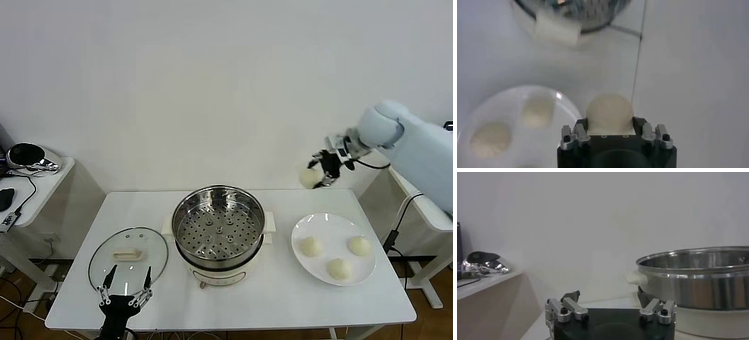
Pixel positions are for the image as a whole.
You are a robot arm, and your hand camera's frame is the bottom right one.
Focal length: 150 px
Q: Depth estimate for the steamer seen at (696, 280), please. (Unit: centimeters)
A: 26.4 centimeters
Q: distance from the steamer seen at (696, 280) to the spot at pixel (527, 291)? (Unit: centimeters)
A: 73.0 centimeters
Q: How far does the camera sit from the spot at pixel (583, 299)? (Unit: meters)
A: 0.736 meters
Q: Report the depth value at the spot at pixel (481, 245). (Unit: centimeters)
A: 71.9 centimeters
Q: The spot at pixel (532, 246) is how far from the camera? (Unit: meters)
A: 0.714 meters
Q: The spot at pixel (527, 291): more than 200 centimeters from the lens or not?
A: no
